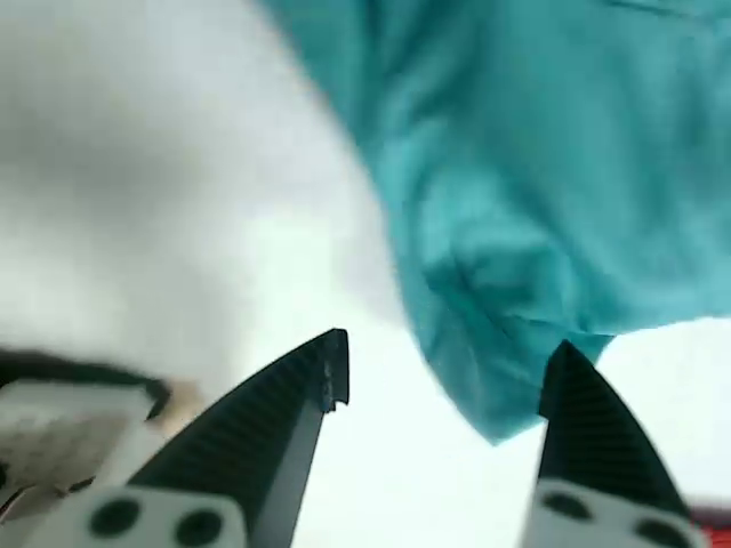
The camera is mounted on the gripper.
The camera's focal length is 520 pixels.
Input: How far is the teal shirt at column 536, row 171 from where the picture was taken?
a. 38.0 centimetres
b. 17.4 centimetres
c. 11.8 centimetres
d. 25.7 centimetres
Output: b.
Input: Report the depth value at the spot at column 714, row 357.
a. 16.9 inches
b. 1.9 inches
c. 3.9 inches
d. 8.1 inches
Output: d.
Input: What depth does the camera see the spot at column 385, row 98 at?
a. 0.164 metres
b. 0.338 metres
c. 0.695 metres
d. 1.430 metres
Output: a.
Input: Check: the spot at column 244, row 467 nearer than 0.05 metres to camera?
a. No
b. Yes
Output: a.
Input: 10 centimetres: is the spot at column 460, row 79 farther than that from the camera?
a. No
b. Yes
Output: b.
